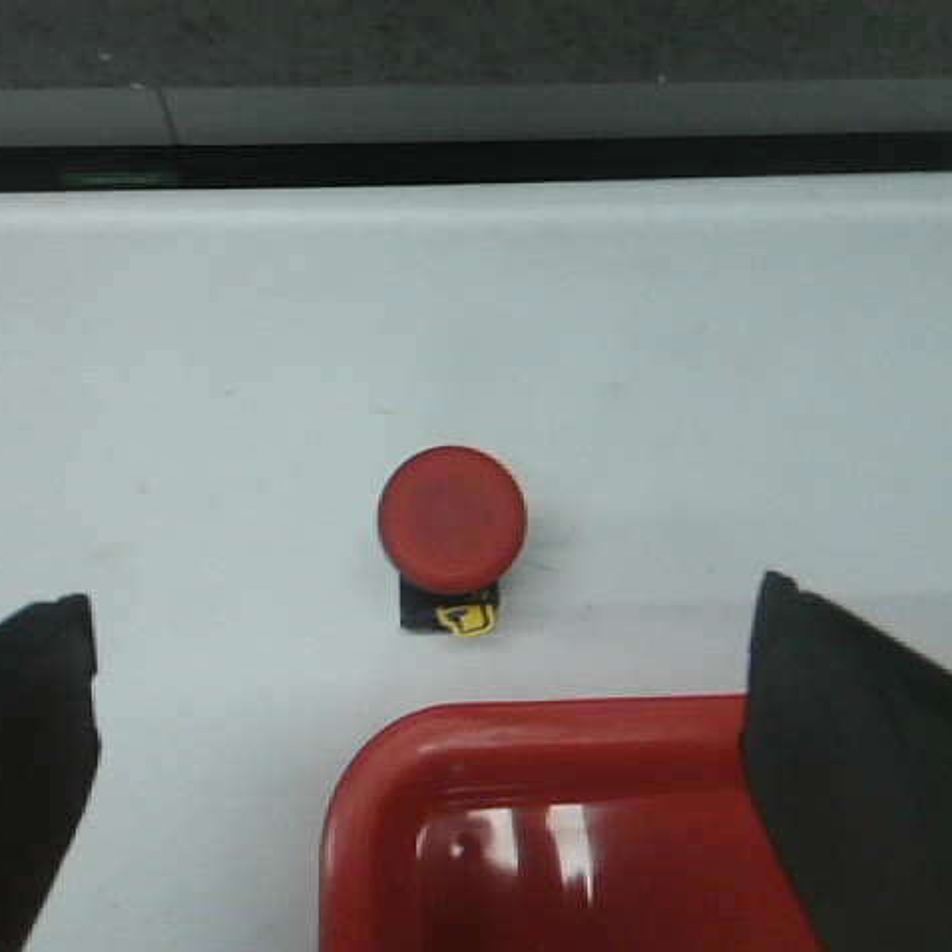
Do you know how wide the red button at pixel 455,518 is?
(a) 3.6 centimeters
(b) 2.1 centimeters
a

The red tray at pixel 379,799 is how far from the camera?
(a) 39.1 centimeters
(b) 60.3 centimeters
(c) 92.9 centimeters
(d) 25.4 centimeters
d

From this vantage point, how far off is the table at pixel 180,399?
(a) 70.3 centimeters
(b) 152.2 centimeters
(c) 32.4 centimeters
c

